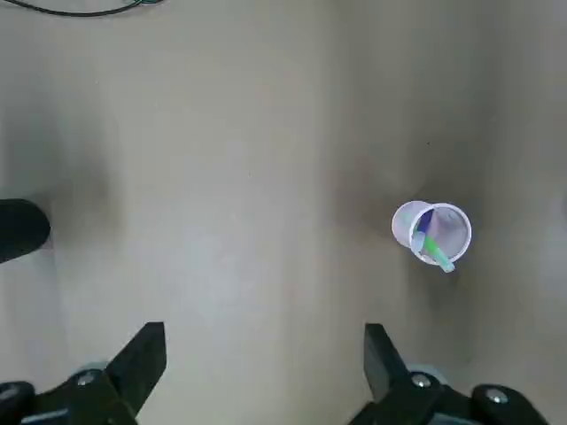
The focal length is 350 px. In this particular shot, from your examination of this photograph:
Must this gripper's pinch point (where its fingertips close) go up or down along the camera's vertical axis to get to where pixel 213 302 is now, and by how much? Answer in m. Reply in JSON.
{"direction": "down", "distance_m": 0.099}

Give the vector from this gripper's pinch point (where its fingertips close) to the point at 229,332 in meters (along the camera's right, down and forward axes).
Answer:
(-0.090, 0.155, 0.456)

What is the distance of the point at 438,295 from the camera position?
0.60m

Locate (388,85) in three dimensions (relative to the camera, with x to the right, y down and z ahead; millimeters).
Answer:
(167, -214, 554)

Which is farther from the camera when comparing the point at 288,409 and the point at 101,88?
the point at 288,409

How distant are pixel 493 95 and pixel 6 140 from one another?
2.641 ft

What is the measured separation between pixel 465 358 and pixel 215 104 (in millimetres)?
625

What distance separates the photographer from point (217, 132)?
0.56 meters

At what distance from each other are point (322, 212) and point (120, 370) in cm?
49.2

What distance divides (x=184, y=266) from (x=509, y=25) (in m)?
0.66

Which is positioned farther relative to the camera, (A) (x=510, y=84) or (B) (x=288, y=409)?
(B) (x=288, y=409)

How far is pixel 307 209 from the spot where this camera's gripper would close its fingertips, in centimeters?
43.3

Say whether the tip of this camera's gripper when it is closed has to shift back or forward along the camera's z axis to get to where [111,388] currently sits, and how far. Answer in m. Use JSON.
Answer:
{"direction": "back", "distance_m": 0.062}

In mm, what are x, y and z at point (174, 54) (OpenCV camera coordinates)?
(-176, -261, 546)

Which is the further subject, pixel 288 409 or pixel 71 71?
pixel 288 409

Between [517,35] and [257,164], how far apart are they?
1.522 ft

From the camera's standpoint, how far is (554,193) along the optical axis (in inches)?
22.78

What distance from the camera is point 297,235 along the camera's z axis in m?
0.59

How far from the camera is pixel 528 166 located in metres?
0.57

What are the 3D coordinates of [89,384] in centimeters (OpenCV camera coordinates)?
(-5.4, 4.6, 9.4)

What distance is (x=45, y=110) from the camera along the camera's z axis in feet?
1.83

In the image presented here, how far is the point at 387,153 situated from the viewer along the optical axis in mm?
569

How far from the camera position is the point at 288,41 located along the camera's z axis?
54.4 cm

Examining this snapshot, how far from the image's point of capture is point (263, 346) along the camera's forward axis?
61.5 centimetres

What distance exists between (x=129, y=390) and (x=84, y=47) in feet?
1.99
